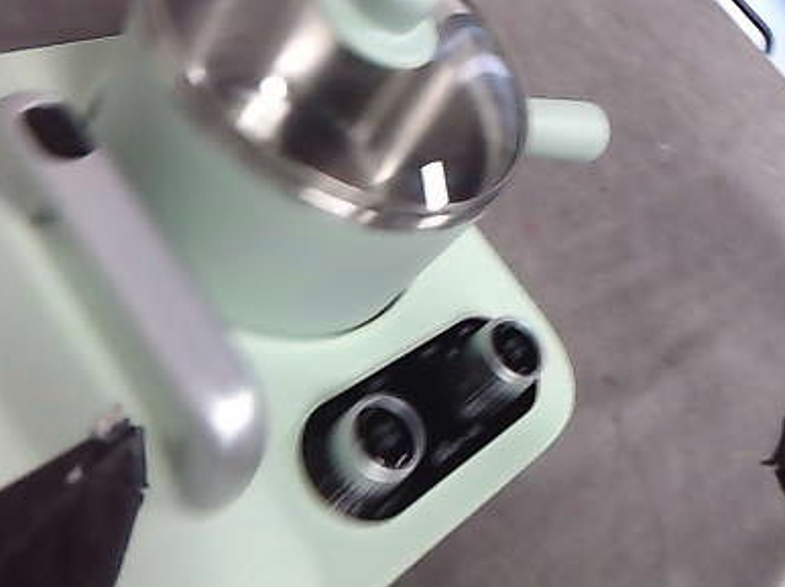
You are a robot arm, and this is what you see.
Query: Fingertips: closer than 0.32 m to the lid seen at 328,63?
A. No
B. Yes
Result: B
